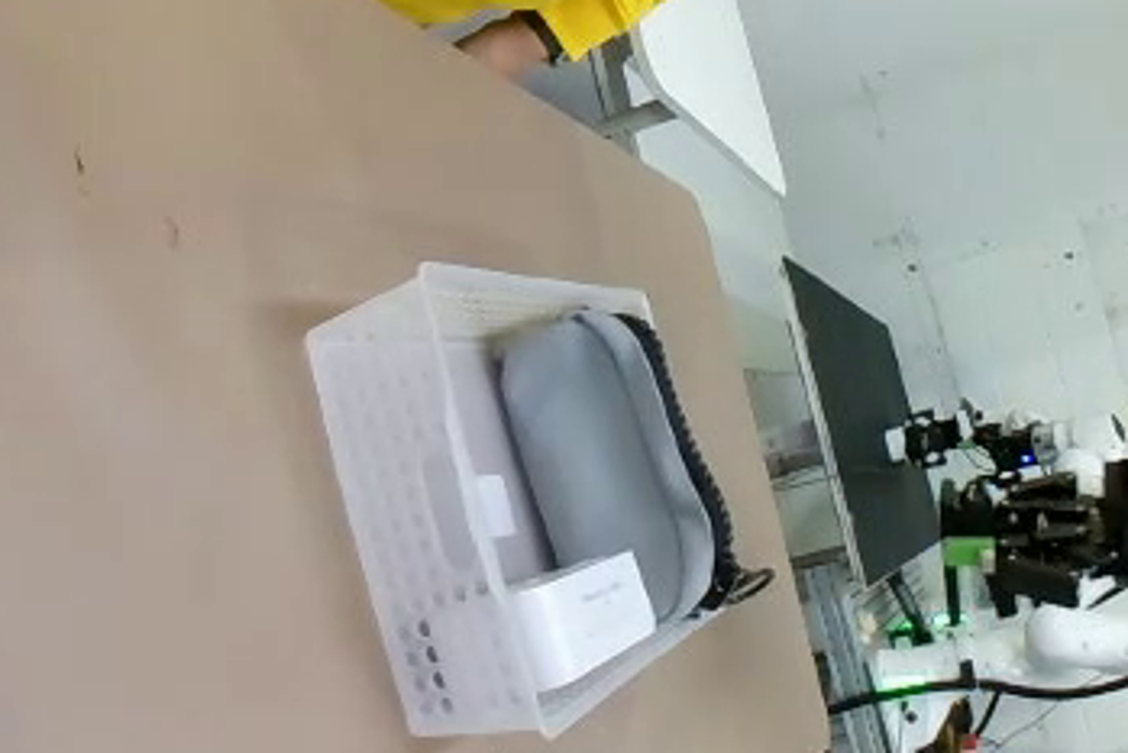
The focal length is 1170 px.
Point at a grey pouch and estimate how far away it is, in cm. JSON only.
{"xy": [583, 382], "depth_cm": 67.1}
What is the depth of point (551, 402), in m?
0.67
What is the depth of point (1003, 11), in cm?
330.0
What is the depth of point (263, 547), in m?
0.45
